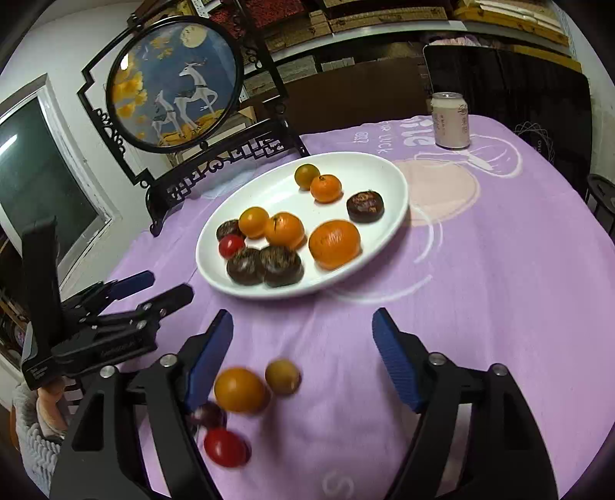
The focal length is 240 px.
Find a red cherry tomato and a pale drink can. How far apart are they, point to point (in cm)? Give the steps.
Red cherry tomato: pixel (231, 244), depth ≈ 24.9 cm
Pale drink can: pixel (449, 106), depth ≈ 25.8 cm
Difference in the image plane ≈ 36.5 cm
Depth difference = 25.8 − 24.9 = 0.9 cm
Distance = √(difference in the image plane² + depth difference²) = √(36.5² + 0.9²) = 36.5 cm
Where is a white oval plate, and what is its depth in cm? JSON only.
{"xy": [274, 191], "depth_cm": 35.3}
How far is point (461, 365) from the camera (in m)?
0.12
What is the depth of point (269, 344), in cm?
18.4
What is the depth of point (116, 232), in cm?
103.6
